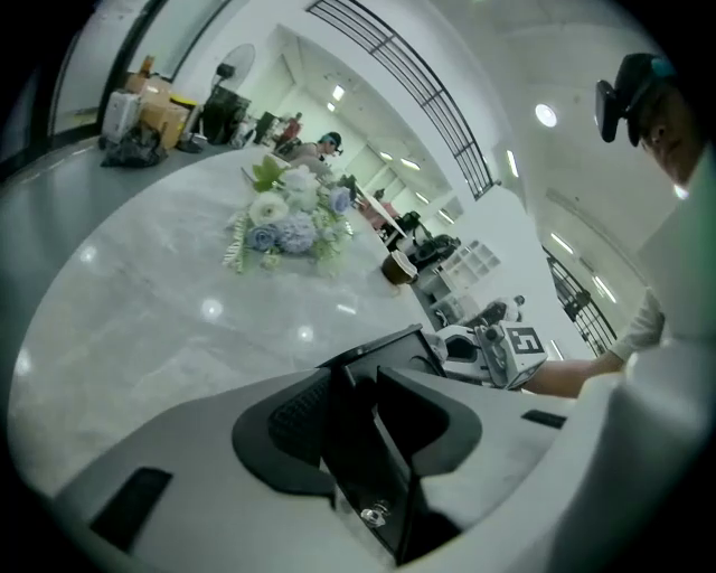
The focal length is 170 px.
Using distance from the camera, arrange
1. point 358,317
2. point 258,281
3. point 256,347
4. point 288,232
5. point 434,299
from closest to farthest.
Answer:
1. point 256,347
2. point 258,281
3. point 288,232
4. point 358,317
5. point 434,299

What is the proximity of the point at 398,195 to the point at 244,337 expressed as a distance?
5868 mm

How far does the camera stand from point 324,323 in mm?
204

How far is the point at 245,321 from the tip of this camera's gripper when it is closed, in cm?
11.3

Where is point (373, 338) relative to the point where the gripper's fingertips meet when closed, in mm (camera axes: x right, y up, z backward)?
(18, -26, -142)

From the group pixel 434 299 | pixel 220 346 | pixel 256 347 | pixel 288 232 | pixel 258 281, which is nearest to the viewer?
pixel 220 346

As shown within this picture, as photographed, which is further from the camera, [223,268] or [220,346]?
[223,268]

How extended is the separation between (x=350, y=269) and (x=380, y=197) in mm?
5519

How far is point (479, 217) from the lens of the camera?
11.264ft

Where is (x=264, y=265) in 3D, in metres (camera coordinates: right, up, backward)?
(-0.112, 0.026, -0.192)

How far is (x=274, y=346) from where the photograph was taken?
0.142m

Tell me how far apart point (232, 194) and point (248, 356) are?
0.269 m

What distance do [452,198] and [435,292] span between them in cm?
247.8

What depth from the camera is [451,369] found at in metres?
0.188

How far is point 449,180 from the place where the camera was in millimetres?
3346

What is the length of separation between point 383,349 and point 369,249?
0.442 m

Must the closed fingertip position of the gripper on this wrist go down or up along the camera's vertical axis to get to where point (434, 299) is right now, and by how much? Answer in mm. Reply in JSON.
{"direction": "down", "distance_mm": 243}

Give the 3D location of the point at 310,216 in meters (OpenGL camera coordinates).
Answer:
(-0.064, 0.099, -0.225)

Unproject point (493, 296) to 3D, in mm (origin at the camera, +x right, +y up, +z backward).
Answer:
(2831, -190, -2916)

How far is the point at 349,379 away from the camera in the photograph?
103 mm

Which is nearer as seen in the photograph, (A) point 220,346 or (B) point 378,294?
(A) point 220,346

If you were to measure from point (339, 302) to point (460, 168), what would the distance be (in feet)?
15.607

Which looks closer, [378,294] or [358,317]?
[358,317]

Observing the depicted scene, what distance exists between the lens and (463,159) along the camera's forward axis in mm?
3015

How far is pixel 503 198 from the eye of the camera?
10.216 ft

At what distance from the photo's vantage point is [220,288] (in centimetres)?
13.6

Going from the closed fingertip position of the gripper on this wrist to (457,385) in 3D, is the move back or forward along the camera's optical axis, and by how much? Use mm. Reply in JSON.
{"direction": "back", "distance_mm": 38}
